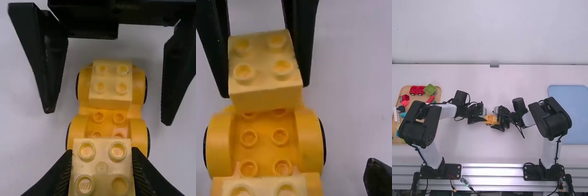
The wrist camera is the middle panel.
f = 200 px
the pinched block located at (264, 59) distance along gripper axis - 2.1 cm.
